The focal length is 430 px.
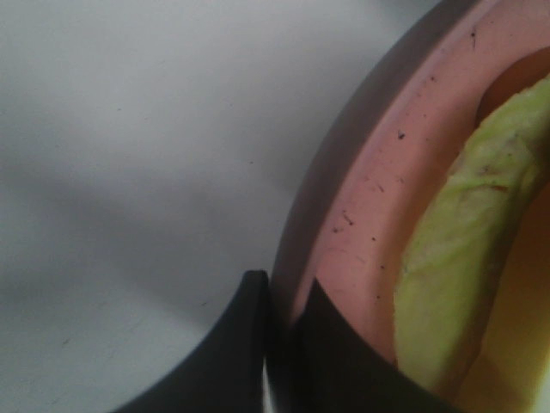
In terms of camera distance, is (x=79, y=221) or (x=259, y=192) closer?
(x=79, y=221)

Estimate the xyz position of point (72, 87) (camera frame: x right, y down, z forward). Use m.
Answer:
(-0.094, -0.048, 0.202)

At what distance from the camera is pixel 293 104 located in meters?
0.255

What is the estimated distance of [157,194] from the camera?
0.788 ft

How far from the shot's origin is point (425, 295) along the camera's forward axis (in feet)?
0.406

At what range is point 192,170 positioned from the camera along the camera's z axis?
0.799ft

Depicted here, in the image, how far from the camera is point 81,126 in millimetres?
209

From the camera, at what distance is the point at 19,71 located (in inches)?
7.51

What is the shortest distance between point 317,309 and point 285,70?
7.00 inches

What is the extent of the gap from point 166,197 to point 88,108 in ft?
0.205

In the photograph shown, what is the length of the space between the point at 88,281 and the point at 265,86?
148mm

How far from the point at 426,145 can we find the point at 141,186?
165mm

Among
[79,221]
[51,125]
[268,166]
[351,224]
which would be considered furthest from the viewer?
[268,166]

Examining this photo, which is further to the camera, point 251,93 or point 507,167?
point 251,93

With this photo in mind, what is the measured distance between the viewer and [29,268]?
0.226 metres

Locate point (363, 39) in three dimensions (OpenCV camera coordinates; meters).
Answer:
(0.053, -0.090, 0.259)

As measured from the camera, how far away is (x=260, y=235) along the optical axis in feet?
0.930

